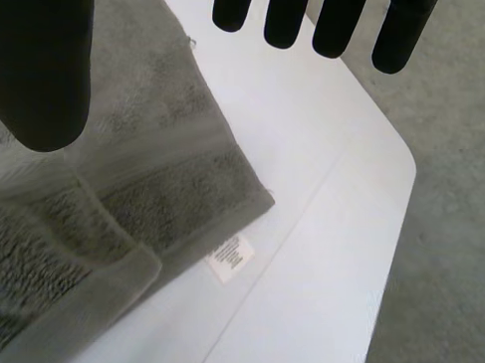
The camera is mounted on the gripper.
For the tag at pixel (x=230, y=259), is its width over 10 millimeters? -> yep
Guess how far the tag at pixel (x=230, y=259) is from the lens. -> 11.9 inches
